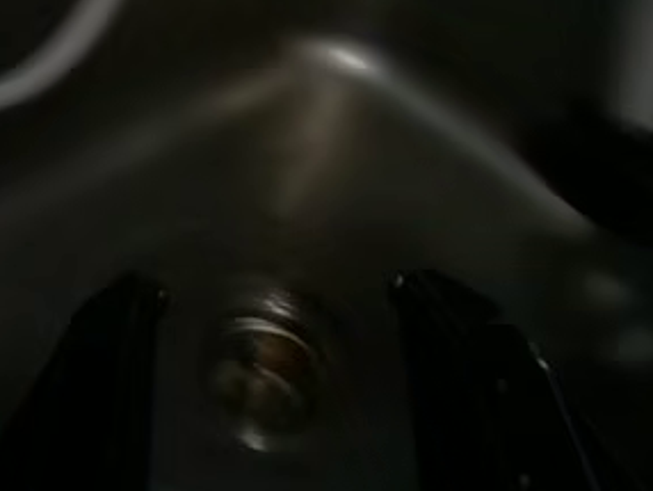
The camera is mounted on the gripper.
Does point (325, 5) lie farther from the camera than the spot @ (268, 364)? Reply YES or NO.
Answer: YES
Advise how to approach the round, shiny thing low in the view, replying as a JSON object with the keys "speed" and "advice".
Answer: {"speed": "slow", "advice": "Get a clearer view first, since it is blurry and hard to identify, then touch it gently in case it is fragile or fixed in place."}
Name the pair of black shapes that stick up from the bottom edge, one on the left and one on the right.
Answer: The gripper's fingers
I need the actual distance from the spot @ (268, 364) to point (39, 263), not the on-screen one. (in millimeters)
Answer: 127
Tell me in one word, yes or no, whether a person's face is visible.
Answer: No
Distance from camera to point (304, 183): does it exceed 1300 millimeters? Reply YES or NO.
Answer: NO
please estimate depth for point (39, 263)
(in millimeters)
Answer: 442
